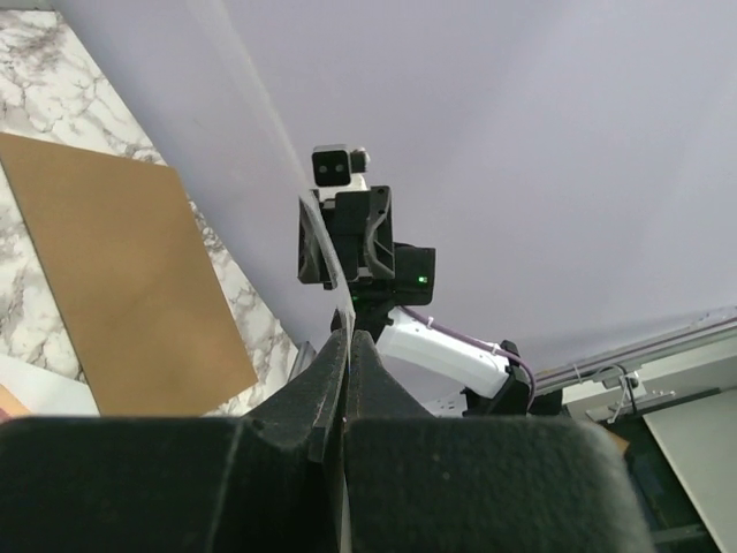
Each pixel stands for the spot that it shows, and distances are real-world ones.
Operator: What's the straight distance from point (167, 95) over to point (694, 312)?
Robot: 1056mm
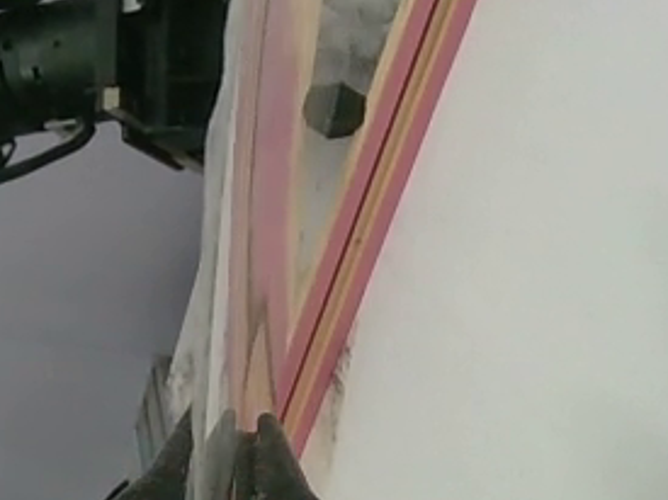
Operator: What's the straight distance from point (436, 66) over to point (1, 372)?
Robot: 535mm
